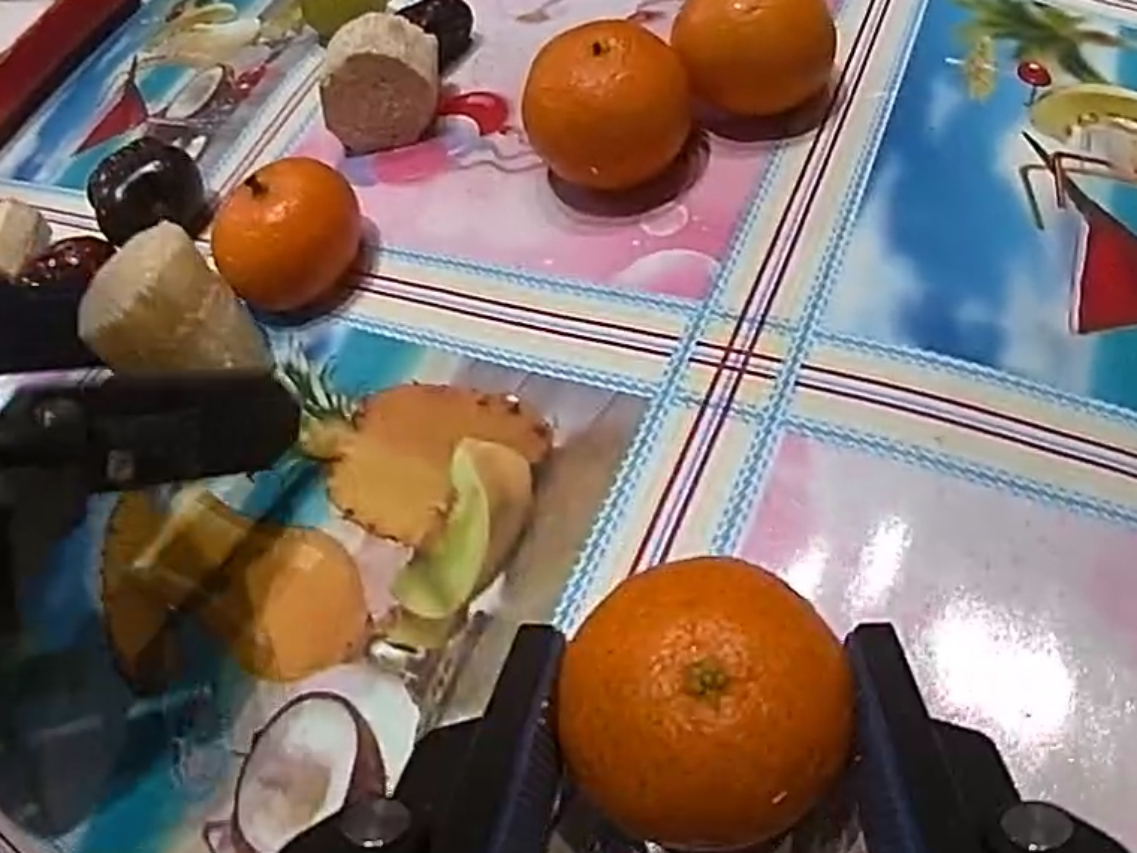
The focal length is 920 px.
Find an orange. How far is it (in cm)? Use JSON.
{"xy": [705, 681], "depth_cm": 9.8}
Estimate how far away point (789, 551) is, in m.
0.14
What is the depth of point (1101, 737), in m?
0.12
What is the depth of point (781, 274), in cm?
17.5
